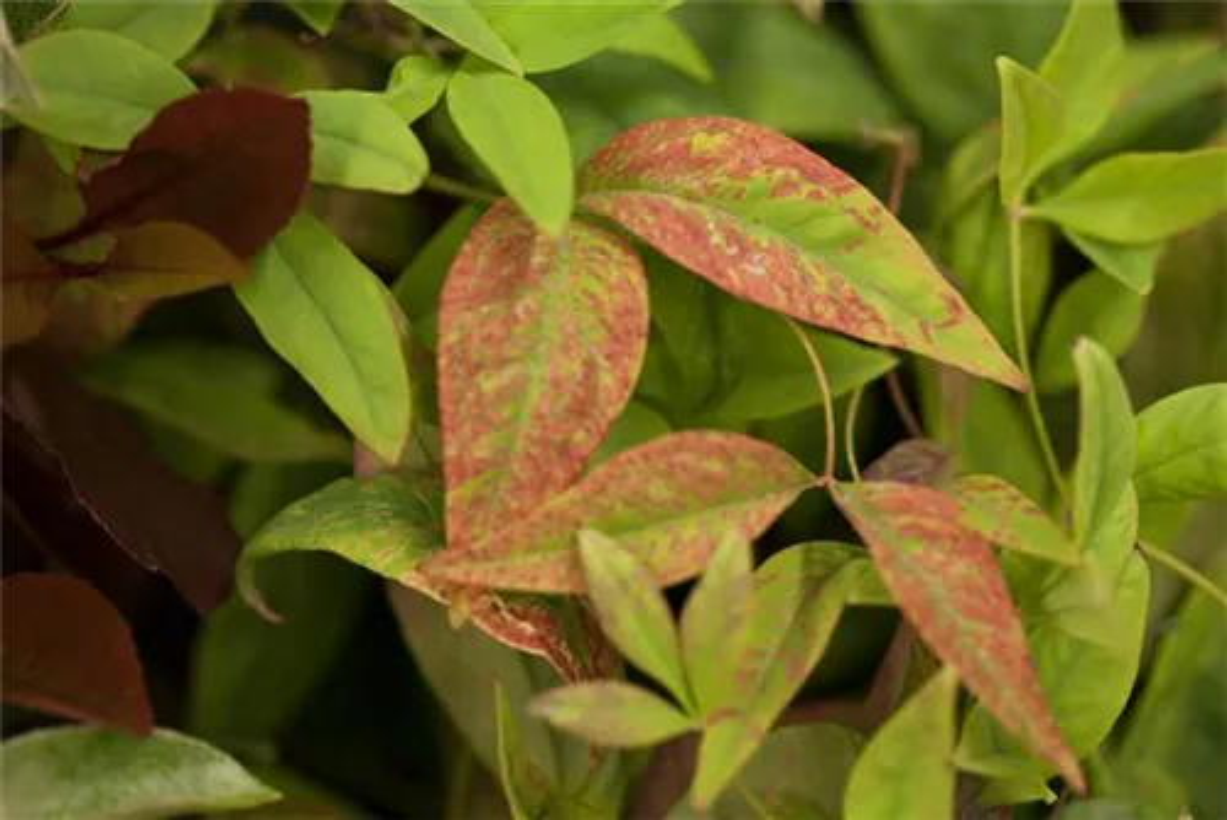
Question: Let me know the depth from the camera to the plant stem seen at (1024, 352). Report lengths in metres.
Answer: Roughly 0.338 m.

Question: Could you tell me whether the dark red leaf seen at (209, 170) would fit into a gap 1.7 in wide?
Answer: Yes

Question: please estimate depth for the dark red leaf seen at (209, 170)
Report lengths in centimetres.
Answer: Looks like 30.0 cm.

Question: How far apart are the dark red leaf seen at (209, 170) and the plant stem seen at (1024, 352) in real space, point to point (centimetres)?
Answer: About 10.5 cm, straight-line.

